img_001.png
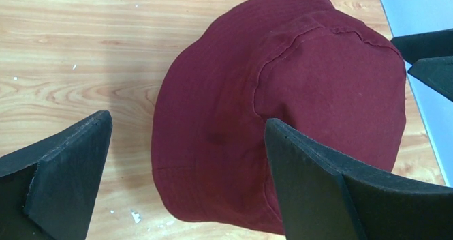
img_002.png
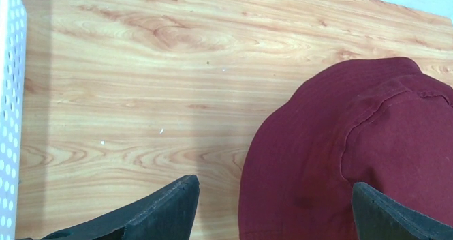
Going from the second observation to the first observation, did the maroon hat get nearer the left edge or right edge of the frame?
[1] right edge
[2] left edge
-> [2] left edge
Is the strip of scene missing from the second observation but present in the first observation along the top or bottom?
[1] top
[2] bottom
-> [2] bottom
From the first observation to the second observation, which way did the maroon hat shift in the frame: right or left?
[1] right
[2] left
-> [1] right
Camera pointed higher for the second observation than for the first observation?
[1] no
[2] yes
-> [2] yes
